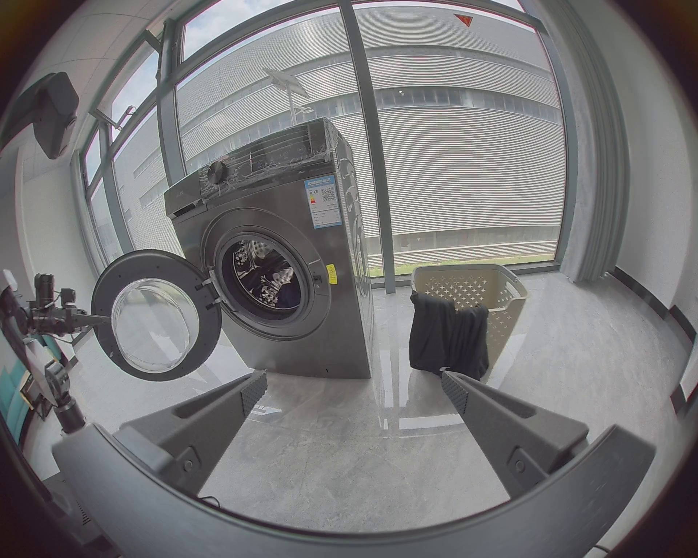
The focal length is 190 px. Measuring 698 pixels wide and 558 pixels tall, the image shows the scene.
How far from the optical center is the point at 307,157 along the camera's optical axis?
13.34 inches

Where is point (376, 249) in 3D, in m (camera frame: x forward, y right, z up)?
(1.207, 0.174, 0.188)

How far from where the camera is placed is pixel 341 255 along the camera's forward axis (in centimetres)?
44.5

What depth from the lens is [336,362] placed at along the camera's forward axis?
0.642 meters

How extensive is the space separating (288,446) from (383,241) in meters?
1.056

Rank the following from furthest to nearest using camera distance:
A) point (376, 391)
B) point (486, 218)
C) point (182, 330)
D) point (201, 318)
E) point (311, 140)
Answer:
point (486, 218)
point (376, 391)
point (201, 318)
point (182, 330)
point (311, 140)

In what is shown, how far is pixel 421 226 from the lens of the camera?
1151mm

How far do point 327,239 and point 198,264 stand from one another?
0.475 m

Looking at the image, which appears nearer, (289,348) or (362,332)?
(362,332)

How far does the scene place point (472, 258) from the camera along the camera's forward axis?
121.0 centimetres

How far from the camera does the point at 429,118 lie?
832mm

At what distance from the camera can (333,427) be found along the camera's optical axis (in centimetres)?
53.3

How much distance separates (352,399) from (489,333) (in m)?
0.531

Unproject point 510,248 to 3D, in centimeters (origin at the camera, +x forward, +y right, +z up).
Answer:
(113.0, 119.6, 22.1)

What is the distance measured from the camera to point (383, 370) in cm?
71.6

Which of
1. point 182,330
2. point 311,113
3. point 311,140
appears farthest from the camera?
point 311,113

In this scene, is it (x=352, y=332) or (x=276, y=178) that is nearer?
(x=276, y=178)

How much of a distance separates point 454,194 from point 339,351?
111.5 centimetres

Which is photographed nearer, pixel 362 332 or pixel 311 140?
pixel 311 140

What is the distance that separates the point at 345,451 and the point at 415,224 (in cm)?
120.5

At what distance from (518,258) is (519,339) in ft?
2.747

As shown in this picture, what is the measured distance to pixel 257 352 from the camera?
0.701 meters

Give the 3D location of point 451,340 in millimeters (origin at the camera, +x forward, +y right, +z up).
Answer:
(505, 303, -185)
